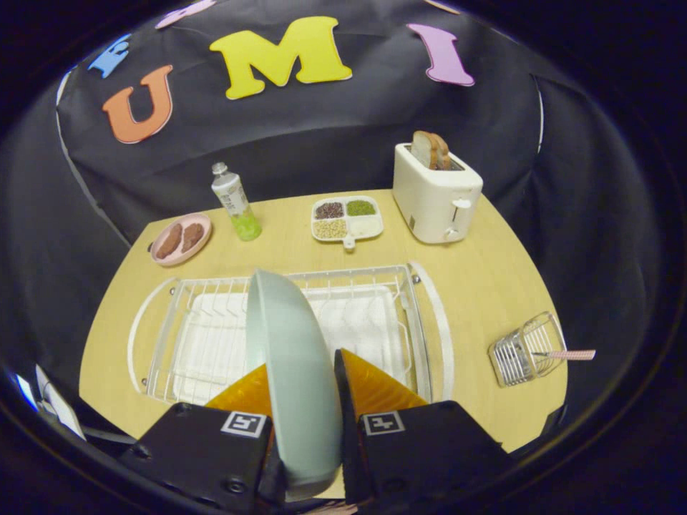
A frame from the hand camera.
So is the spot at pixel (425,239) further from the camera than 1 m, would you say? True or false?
false
